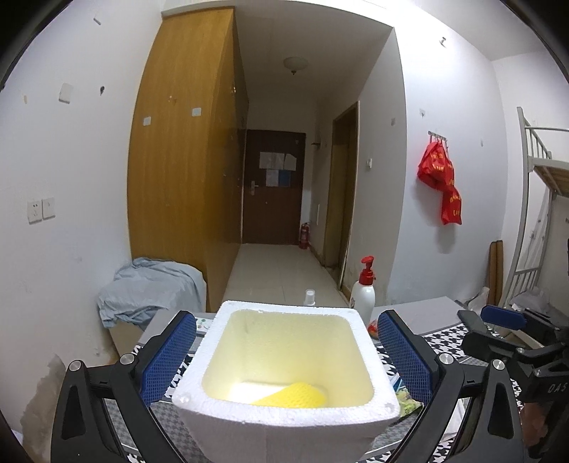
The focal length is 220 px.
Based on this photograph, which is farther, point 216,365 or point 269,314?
point 269,314

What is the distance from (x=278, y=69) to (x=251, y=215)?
8.145 feet

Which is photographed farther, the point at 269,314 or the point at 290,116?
the point at 290,116

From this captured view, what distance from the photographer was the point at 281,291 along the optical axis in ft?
7.462

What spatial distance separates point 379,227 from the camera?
160.2 centimetres

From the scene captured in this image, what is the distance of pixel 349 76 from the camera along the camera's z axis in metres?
1.914

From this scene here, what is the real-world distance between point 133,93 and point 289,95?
8.745 feet

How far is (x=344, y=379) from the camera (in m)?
0.222

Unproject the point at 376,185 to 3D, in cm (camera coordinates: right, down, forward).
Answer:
(73.7, -51.4, 164.3)

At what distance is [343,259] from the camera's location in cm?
226.9

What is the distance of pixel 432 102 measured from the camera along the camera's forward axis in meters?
1.093

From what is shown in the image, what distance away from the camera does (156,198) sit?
47.59 inches

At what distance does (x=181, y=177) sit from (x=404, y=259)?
1.594 m

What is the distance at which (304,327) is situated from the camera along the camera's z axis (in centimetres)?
26.9

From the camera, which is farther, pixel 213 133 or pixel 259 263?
pixel 259 263

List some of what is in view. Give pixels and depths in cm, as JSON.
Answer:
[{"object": "white foam box", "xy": [285, 420], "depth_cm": 11.9}, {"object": "wooden wardrobe", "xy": [185, 142], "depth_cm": 113.7}, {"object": "yellow sponge", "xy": [292, 394], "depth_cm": 26.5}]

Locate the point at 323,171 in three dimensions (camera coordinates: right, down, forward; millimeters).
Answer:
(546, -1134, 3087)

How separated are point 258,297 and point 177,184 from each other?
1344 mm
